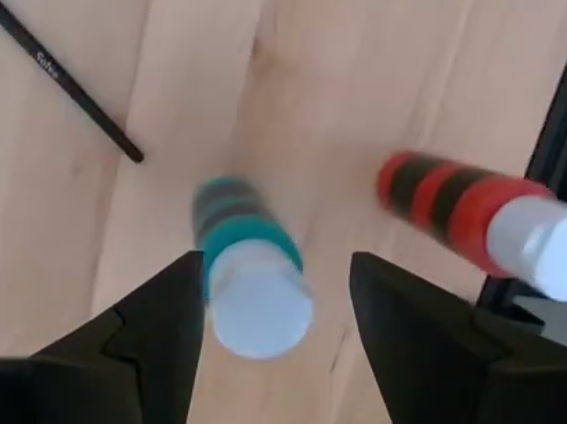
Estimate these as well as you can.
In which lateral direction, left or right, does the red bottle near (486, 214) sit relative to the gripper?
Right.

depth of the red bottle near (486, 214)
Approximately 14.5 cm.

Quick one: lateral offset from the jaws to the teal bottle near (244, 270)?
Left 0.9 cm.

